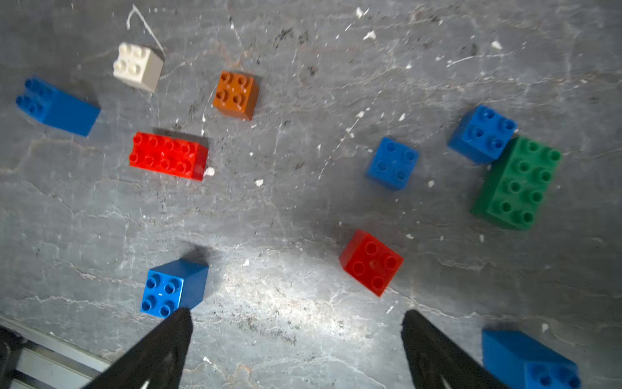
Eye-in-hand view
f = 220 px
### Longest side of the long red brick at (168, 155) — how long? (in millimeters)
67 millimeters

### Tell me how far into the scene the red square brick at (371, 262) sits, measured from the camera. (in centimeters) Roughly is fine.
16 centimeters

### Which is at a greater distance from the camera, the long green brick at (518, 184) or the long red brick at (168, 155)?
the long red brick

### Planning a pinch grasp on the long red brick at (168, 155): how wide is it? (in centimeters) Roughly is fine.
3 centimeters

